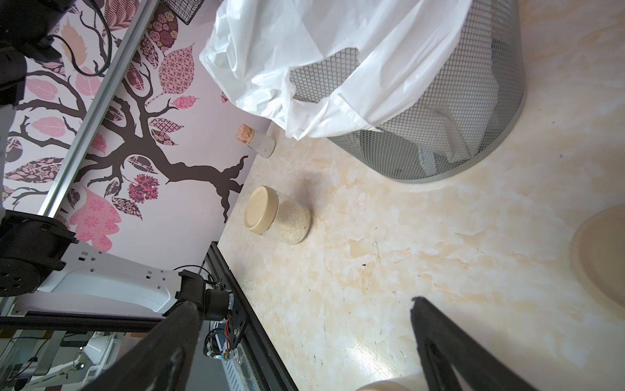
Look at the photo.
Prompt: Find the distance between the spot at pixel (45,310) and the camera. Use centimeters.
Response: It's roughly 58.0 cm from the lens.

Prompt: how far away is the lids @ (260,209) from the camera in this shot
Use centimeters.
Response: 39.0 cm from the camera.

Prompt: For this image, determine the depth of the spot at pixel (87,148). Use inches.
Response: Its depth is about 22.7 in.

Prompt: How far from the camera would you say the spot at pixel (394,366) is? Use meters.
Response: It's roughly 0.254 m from the lens.

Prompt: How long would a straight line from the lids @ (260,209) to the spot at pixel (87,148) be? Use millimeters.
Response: Best guess: 547 mm.

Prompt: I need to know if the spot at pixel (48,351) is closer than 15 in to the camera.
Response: no

